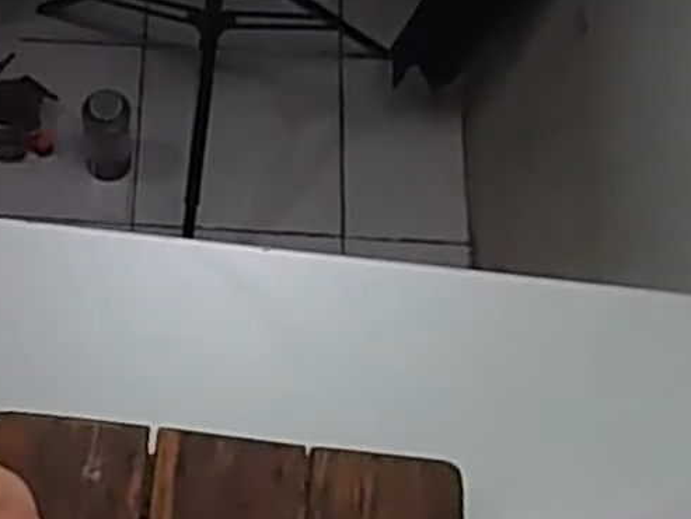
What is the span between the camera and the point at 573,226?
3.931ft

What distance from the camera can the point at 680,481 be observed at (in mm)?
765

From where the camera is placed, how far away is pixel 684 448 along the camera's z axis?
2.513 ft

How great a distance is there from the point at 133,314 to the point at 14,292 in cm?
8.2

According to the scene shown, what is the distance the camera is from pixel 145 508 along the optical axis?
619mm

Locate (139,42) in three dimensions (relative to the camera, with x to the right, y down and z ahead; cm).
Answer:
(-31.7, -33.7, 161.1)

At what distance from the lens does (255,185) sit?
156.9 cm

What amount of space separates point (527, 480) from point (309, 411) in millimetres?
150

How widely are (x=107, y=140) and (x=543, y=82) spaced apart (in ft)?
1.82

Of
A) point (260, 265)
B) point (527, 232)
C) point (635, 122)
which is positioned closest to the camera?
point (260, 265)

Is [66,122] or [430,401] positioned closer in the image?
[430,401]

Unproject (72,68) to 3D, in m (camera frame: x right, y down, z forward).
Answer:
(-0.431, -0.305, 1.631)

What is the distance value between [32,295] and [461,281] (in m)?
0.29

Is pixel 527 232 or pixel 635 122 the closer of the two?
pixel 635 122

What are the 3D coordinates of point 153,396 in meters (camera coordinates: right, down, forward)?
(-0.130, 0.093, 0.714)

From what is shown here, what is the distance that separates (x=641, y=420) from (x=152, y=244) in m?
0.34

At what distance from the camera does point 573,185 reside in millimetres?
1232

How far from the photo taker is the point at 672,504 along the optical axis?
0.76 m

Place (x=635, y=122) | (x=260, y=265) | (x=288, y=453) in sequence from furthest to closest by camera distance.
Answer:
(x=635, y=122) → (x=260, y=265) → (x=288, y=453)

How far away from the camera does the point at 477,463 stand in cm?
75.9

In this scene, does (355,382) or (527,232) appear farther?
(527,232)

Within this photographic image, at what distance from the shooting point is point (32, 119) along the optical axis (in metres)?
1.50

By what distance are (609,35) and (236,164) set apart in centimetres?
54.1
